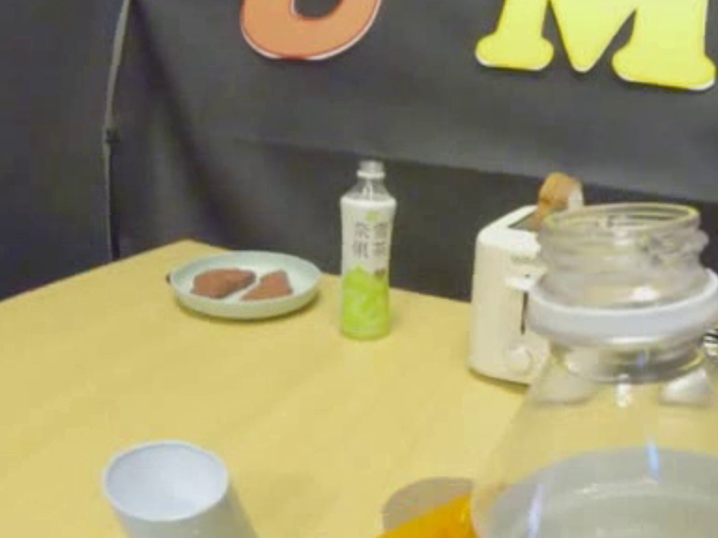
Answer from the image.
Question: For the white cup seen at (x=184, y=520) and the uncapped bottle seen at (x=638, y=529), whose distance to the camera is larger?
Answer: the white cup

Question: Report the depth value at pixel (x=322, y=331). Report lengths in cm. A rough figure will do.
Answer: approximately 72 cm

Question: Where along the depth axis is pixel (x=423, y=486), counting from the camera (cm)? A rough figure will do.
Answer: approximately 42 cm

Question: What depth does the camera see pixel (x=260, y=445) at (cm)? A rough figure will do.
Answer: approximately 48 cm

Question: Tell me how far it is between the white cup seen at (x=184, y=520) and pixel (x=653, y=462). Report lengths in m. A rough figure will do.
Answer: approximately 0.25 m

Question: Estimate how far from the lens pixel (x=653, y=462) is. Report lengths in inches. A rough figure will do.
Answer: approximately 3 in

